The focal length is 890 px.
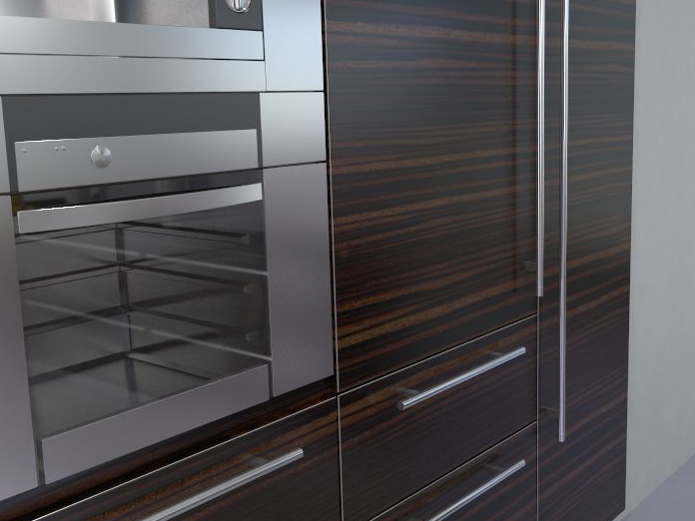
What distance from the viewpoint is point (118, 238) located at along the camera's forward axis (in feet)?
4.41

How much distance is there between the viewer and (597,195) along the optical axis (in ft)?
8.37

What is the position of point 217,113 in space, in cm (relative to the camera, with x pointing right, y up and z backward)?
(-21, 24, -146)

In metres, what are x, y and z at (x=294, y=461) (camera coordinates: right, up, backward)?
(-0.10, -0.38, -1.68)

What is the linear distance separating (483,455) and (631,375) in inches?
41.1

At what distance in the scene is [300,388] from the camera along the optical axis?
5.58 feet

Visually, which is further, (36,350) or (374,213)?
(374,213)

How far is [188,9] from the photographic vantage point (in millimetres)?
1486

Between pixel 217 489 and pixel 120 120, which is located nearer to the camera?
pixel 120 120

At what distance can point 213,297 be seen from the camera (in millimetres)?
1493

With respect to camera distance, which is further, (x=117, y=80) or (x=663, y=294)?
(x=663, y=294)

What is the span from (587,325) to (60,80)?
5.86ft

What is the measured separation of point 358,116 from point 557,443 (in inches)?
49.5

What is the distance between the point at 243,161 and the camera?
151cm

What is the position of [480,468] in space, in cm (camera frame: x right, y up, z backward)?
(33, -52, -219)

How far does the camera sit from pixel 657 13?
9.54 ft

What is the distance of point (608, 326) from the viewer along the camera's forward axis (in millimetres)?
2693

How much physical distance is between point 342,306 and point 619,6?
1.42 metres

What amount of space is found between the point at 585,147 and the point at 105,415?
1.61m

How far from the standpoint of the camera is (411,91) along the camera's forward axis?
1.84 m

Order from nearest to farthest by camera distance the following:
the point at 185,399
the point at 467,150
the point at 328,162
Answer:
the point at 185,399 → the point at 328,162 → the point at 467,150

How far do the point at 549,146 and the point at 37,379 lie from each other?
150 centimetres

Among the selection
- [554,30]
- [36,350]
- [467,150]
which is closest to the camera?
[36,350]
